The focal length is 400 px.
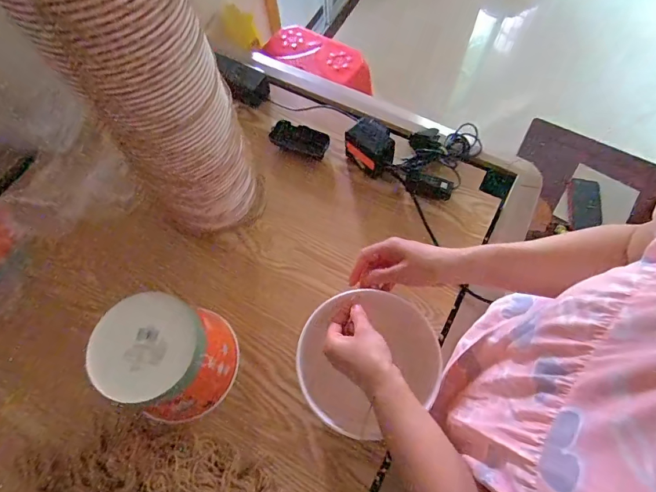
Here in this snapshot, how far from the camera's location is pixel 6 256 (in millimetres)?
589

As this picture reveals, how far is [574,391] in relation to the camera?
0.29 metres

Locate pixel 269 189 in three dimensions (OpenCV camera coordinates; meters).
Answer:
(-0.101, -0.098, 0.687)

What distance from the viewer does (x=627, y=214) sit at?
3.407 ft

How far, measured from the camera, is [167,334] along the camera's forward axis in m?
0.48

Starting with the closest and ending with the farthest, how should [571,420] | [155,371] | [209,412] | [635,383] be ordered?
[635,383]
[571,420]
[155,371]
[209,412]

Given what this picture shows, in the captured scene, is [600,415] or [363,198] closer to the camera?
[600,415]

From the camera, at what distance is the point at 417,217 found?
663mm

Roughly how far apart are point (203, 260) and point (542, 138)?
1.02 metres

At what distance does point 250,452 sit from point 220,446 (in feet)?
0.13

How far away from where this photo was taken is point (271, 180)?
0.69m

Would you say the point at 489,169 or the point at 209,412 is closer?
the point at 209,412

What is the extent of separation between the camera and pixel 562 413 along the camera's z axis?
0.950 feet

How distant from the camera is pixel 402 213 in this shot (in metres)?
0.67

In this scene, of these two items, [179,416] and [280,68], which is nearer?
[179,416]

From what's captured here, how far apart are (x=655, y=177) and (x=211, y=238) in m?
1.15

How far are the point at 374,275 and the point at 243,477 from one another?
0.31 metres

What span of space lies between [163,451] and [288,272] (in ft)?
0.96

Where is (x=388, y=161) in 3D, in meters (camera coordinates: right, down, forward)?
(0.102, -0.142, 0.666)

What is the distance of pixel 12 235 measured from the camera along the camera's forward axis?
597 millimetres

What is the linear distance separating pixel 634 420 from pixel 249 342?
46.3 cm

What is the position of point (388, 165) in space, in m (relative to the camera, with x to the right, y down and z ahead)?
(0.103, -0.136, 0.667)

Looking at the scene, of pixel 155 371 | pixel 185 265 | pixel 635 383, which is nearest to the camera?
pixel 635 383
